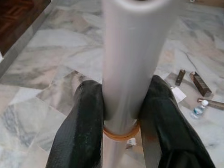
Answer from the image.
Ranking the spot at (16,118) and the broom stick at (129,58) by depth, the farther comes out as the spot at (16,118).
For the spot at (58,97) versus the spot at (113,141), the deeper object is the spot at (58,97).
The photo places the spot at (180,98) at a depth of 112.6 cm.
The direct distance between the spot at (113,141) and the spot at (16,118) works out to 95.3 cm.
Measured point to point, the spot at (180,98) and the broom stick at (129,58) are 114.3 cm apart.
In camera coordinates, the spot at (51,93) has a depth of 104.9 cm.
